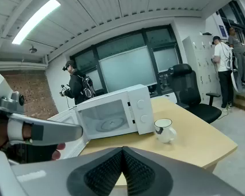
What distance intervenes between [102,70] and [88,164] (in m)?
2.73

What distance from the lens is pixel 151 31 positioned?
86.23 inches

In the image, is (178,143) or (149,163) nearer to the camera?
(149,163)

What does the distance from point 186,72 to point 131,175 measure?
1411 mm

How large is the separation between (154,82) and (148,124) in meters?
2.29

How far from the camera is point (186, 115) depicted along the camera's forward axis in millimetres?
449

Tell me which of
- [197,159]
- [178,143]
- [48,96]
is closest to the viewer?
[197,159]

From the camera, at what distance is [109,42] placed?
7.958 ft

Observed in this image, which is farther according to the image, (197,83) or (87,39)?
(87,39)

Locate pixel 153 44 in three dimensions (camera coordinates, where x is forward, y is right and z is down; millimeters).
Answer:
(2244, 873, -1540)

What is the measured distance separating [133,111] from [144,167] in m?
0.33

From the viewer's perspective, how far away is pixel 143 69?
2.42 meters

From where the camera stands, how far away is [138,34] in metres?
2.28

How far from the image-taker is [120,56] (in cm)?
244.4

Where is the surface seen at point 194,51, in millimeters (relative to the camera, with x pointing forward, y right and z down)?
(1501, 1576, -1071)

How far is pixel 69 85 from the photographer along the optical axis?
1.22 m

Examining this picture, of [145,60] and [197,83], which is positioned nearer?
[197,83]

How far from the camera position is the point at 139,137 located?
1.341 ft

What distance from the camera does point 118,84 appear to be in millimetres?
2585

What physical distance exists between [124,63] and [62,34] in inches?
75.21

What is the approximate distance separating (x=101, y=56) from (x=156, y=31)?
71.13 inches

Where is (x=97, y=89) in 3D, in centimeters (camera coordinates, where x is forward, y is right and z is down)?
(267.2, -77.0, -26.7)

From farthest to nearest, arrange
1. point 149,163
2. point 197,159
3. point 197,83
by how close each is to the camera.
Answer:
point 197,83 → point 197,159 → point 149,163
